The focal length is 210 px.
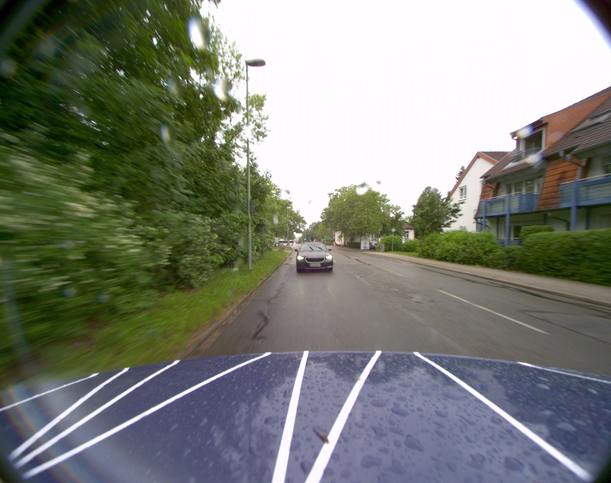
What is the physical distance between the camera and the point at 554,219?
1161 cm

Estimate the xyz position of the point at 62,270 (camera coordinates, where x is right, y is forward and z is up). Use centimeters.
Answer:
(-242, 213, -26)

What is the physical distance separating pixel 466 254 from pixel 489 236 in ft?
4.99

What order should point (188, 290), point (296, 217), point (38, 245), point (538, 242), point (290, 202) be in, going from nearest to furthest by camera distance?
point (38, 245)
point (188, 290)
point (538, 242)
point (290, 202)
point (296, 217)

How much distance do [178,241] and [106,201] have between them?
1.36 metres

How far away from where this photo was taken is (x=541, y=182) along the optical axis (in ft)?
43.2

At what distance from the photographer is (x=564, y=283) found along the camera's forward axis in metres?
8.00

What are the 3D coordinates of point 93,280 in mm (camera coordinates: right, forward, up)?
(-3087, 3114, -530)

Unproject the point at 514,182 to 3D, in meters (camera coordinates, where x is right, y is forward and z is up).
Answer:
(14.13, 14.60, 4.15)

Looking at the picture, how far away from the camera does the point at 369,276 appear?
990 centimetres

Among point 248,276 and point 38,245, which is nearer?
point 38,245

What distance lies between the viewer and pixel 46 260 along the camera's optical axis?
2131 mm

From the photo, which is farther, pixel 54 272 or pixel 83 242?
pixel 83 242

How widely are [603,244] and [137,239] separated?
13.2 meters

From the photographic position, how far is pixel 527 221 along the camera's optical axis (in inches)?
541

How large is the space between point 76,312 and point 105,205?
206 centimetres

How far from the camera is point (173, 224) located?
4.69 meters

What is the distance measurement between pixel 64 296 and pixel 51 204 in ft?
3.73

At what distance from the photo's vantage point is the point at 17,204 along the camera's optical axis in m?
2.50

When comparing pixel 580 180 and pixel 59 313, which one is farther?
pixel 580 180

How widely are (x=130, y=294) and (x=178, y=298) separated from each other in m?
1.73

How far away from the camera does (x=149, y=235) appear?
4.66m

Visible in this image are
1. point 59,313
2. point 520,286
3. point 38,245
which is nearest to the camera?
point 38,245
